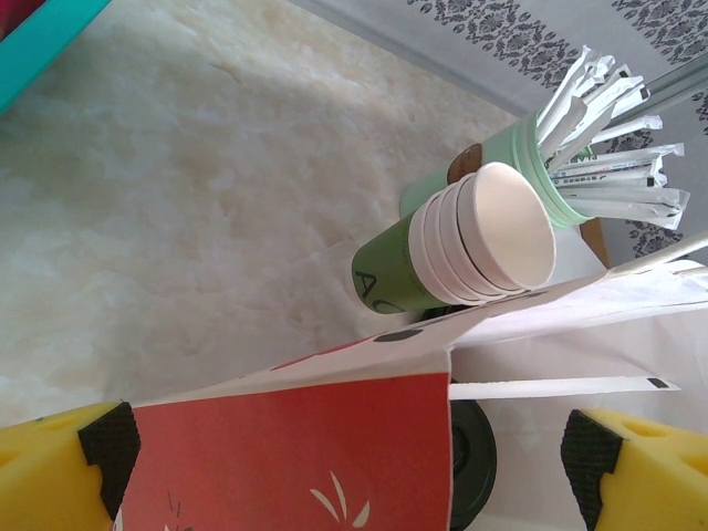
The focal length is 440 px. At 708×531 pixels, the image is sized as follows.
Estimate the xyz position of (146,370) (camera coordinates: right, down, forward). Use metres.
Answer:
(-0.127, 0.064, 0.275)

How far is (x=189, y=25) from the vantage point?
0.364 metres

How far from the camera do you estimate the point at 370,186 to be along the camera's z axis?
0.438m

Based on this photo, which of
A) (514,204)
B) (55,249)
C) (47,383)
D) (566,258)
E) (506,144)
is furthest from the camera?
(566,258)

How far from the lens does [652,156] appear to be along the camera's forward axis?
36.1 cm

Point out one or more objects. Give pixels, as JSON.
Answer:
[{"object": "paper bag", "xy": [287, 453]}]

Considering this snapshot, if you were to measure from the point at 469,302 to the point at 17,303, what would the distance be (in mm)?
279

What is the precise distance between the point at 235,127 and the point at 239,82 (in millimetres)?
47

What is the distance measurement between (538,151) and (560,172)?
83 millimetres

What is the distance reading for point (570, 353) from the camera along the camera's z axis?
0.230m

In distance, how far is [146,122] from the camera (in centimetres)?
31.9

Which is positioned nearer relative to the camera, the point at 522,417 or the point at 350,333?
the point at 522,417

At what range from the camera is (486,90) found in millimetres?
658

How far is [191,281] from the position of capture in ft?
1.010

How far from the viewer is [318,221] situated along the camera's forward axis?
1.275ft

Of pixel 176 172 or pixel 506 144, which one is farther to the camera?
pixel 506 144

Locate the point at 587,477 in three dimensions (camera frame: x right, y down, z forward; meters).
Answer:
(0.048, 0.042, 0.086)

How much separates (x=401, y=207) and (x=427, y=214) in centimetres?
15.4
